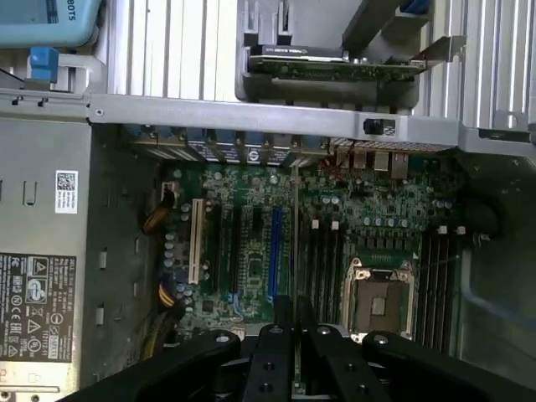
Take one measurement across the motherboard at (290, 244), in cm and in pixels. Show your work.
Physical size ≈ 27.5 cm
Endpoints: (162, 245), (421, 244)
Size in pixels = √((421 - 162)² + (245 - 244)²) = 259 px
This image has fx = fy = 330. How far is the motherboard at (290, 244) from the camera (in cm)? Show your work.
Distance from the camera = focal length · physical size / size in pixels = 330 · 27.5 / 259 = 35.0 cm
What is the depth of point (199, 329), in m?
0.347
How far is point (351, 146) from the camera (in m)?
0.317
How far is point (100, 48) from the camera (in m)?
0.354
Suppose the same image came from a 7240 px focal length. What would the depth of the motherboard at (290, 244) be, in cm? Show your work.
Distance from the camera = focal length · physical size / size in pixels = 7240 · 27.5 / 259 = 768.7 cm
